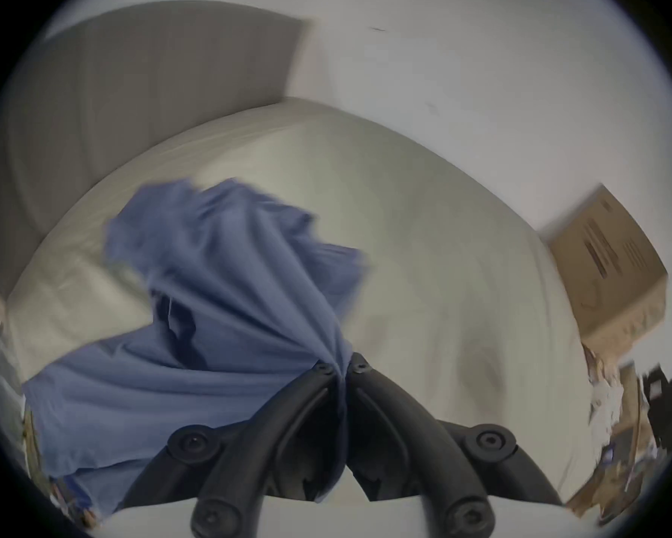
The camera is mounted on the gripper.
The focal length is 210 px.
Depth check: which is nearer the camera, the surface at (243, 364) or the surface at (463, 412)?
The surface at (243, 364)
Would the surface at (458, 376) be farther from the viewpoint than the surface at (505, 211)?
No
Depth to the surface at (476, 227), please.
0.455 metres
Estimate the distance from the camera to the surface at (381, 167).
0.471 metres
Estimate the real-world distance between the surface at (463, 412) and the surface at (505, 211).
0.796 metres
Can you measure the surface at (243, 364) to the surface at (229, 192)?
0.236 metres
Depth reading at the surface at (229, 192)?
0.275 metres
